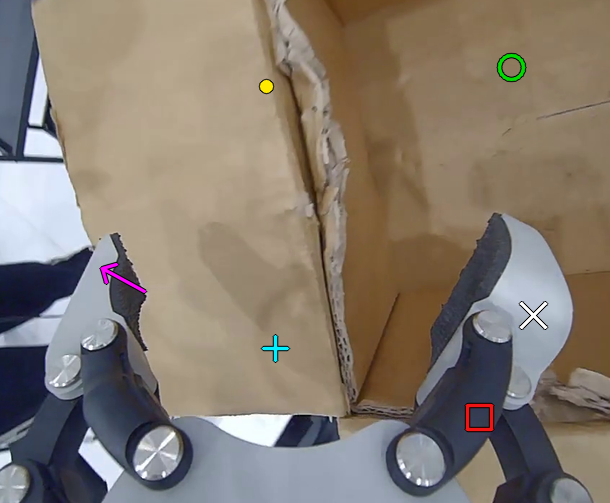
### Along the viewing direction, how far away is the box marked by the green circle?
0.227 m

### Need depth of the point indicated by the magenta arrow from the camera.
0.099 m

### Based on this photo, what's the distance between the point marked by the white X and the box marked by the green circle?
0.227 m

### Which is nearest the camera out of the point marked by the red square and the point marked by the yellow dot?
the point marked by the red square

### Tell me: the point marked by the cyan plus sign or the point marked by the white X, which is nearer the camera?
the point marked by the white X

